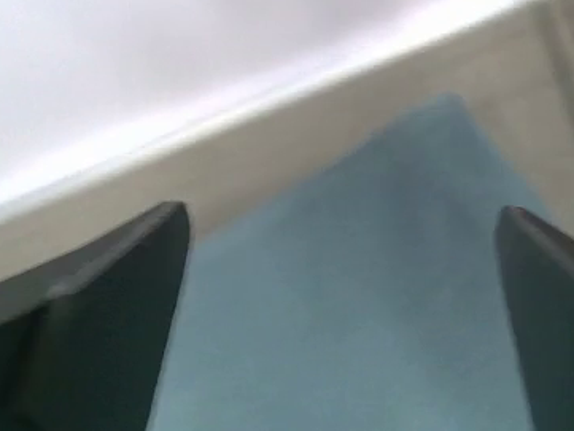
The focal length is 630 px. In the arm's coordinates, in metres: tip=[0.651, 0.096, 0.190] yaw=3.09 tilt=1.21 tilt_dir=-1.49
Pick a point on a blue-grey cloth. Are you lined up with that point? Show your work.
Blue-grey cloth: at (339, 393)
Going straight down, the gripper lands at: (463, 285)
Offset right in the image ~ -0.063 m
Offset up in the image ~ -0.049 m
Image right, in the arm's axes = (cos(yaw), sin(yaw)) = (cos(3.09), sin(3.09)) = (-0.999, 0.052)
Image up, in the arm's axes = (-sin(yaw), cos(yaw)) = (-0.052, -0.999)
Move = offset right * image right + offset up * image up = -0.063 * (-0.999, 0.052) + (-0.049) * (-0.052, -0.999) = (0.065, 0.046) m
Target = tip + move = (0.651, 0.096) + (0.065, 0.046) = (0.716, 0.142) m
Distance to move = sqrt(0.065**2 + 0.046**2) = 0.080 m
Lined up (within 0.02 m)? 0.080 >= 0.02, so no
